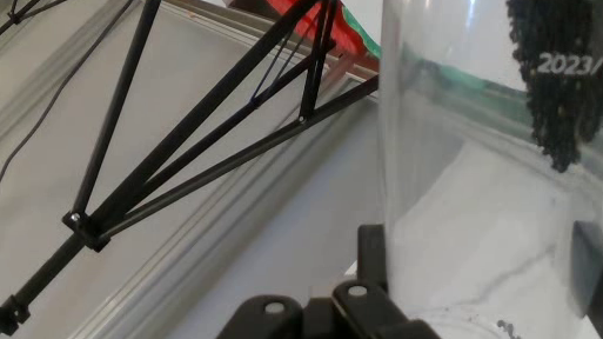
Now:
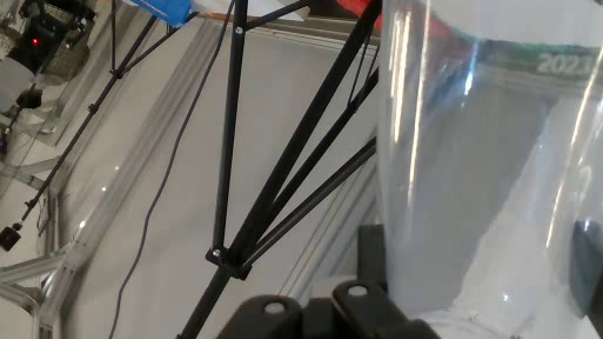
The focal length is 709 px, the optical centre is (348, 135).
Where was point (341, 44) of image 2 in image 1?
[254, 40]
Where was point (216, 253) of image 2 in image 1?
[75, 218]
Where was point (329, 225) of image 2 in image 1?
[203, 216]
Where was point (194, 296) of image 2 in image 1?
[41, 264]
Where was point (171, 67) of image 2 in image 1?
[75, 25]
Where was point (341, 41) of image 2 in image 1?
[255, 38]
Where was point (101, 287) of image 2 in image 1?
out of view
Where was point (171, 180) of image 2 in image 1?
[45, 140]
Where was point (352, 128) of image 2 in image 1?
[249, 126]
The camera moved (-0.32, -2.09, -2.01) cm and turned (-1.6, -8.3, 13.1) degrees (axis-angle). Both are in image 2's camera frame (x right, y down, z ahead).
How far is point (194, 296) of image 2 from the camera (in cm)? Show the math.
Same point in image 1: (41, 264)
Lens distortion: small
Without the rotation = (41, 264) rotated by (1.6, 8.3, -13.1) degrees = (189, 290)
Disparity in y = 290 − 296 = -6 px, too small to triangulate
Estimated depth ≈ 172.6 cm
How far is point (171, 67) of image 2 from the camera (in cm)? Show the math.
Same point in image 1: (75, 25)
Lens distortion: small
Without the rotation = (75, 25) rotated by (1.6, 8.3, -13.1) degrees = (167, 61)
Disparity in y = 61 − 67 = -6 px, too small to triangulate
Estimated depth ≈ 299.6 cm
